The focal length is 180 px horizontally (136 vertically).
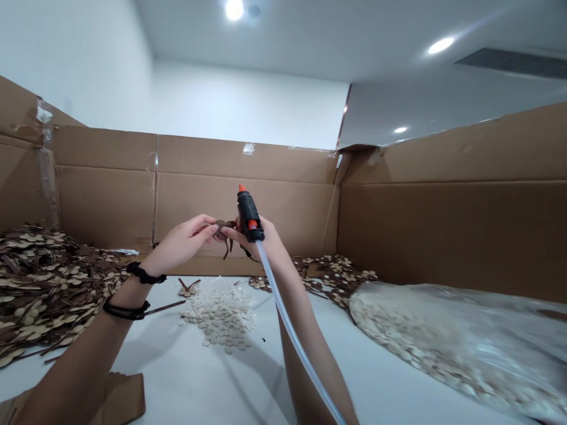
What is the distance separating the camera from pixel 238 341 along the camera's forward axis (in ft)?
1.144

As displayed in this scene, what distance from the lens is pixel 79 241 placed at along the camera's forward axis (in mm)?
496

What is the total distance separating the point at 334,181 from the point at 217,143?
1.703 feet

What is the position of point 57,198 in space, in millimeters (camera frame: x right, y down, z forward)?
(-772, -68, 432)

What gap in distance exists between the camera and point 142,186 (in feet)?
1.838

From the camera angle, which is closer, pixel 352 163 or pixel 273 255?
pixel 273 255

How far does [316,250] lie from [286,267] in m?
0.704

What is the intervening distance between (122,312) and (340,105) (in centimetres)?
268.9

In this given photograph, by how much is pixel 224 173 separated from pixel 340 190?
49.8cm

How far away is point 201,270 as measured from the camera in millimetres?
563

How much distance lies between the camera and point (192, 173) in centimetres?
63.1

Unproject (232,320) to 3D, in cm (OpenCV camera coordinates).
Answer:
(-10.6, 31.4, 39.4)

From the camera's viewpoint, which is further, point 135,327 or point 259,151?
point 259,151

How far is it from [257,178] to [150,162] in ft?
1.372

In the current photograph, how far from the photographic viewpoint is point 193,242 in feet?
0.738

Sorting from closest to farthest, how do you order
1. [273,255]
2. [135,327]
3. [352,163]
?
[273,255] → [135,327] → [352,163]

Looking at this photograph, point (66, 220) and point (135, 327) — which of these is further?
point (66, 220)

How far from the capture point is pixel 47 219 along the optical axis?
408 millimetres

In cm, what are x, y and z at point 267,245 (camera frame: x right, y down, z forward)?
(-2.2, 6.0, 26.0)

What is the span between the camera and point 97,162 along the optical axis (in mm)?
473

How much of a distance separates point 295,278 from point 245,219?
0.119 m

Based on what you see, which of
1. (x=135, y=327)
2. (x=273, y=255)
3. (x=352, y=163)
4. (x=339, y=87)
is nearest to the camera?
(x=273, y=255)

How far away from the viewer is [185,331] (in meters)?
0.327
